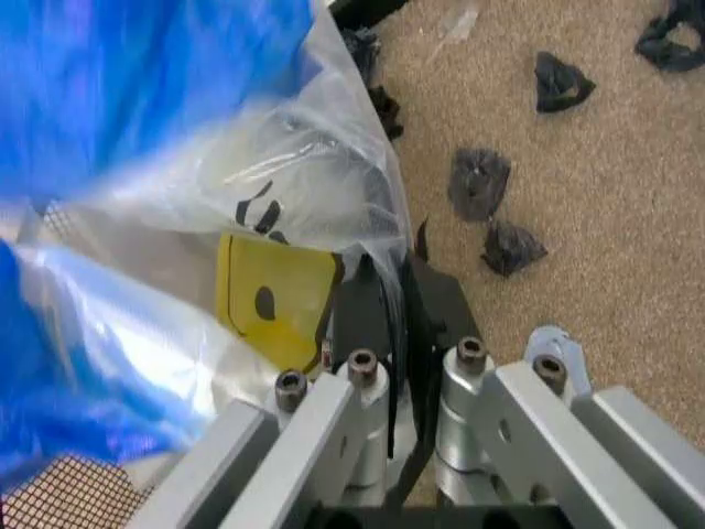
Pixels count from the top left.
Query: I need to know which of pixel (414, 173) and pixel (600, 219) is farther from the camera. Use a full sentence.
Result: Of pixel (414, 173) and pixel (600, 219), the more remote from the camera is pixel (414, 173).
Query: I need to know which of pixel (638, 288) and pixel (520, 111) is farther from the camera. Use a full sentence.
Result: Of pixel (638, 288) and pixel (520, 111), the more remote from the camera is pixel (520, 111).
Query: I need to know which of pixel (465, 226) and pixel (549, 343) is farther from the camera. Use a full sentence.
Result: Of pixel (465, 226) and pixel (549, 343), the more remote from the camera is pixel (465, 226).
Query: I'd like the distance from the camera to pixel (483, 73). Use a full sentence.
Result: From where the picture was taken, pixel (483, 73) is about 38.7 cm away.
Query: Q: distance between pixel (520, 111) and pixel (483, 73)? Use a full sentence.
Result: The distance from pixel (520, 111) to pixel (483, 73) is 5.4 cm.
